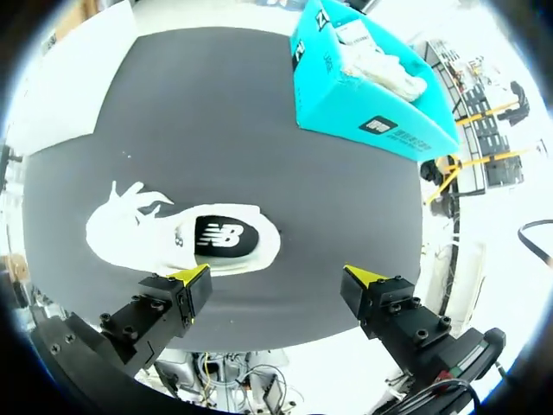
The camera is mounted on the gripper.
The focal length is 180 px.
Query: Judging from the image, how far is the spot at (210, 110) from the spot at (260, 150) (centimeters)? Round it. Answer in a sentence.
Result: The vector from the spot at (210, 110) to the spot at (260, 150) has a length of 11 centimeters.
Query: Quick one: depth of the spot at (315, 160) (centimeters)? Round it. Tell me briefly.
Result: The spot at (315, 160) is at a depth of 31 centimeters.
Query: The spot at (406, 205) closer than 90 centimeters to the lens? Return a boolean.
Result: true
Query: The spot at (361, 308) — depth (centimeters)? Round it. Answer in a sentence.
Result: From where the picture was taken, the spot at (361, 308) is about 8 centimeters away.
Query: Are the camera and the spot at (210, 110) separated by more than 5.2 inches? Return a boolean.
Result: true
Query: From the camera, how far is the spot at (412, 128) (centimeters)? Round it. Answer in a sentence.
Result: In camera coordinates, the spot at (412, 128) has a depth of 24 centimeters.
